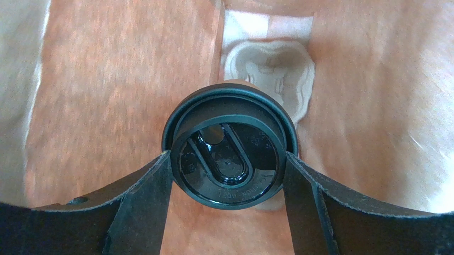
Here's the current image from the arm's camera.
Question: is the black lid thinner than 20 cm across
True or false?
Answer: True

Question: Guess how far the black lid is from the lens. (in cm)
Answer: 13.1 cm

